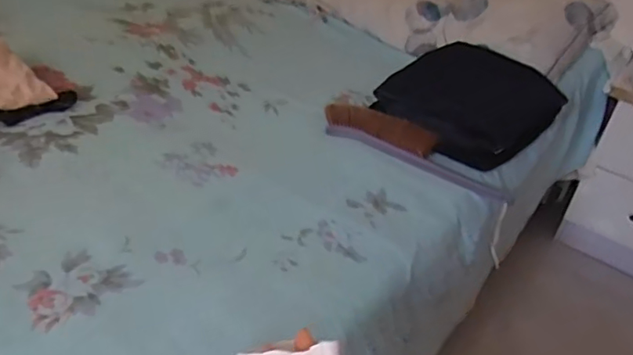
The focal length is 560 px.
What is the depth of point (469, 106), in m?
0.998
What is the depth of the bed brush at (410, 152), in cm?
98.3
